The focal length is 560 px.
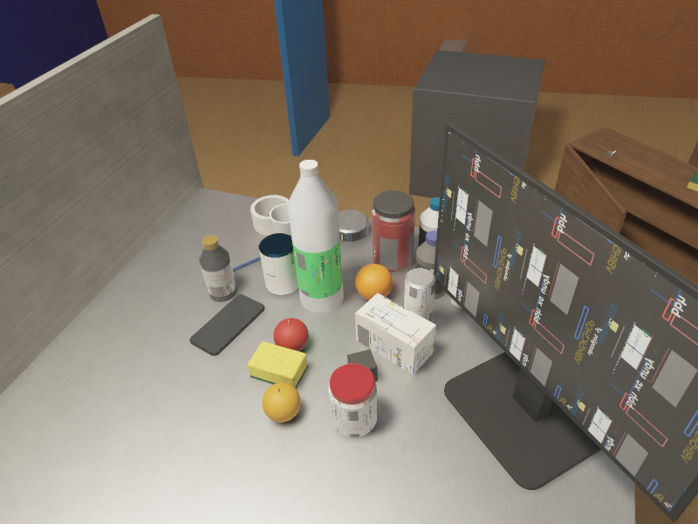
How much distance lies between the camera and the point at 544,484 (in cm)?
82.0

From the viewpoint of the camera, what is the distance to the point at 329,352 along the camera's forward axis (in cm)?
103.0

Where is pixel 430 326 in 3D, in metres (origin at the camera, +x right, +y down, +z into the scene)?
(0.141, 0.111, 0.968)

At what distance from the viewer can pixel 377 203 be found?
3.645 feet

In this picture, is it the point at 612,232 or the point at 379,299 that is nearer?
the point at 612,232

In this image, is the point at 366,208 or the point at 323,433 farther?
the point at 366,208

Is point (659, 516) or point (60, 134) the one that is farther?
point (659, 516)

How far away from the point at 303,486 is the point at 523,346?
38.9cm

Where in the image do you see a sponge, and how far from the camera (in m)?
(277, 364), 0.966 m

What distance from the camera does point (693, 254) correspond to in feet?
6.535

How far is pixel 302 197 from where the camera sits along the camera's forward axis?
94.7 centimetres

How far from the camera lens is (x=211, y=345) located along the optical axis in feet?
3.421

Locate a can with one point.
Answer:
(352, 225)

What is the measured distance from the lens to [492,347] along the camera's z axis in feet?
3.359

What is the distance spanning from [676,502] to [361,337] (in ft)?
1.762

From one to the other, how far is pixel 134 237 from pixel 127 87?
0.321 m

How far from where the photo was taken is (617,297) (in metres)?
0.632

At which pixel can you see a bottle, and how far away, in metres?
(316,241), 0.986 metres

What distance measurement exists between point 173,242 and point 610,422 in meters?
0.969

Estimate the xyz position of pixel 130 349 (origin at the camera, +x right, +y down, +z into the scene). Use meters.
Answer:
(-0.410, 0.165, 1.053)
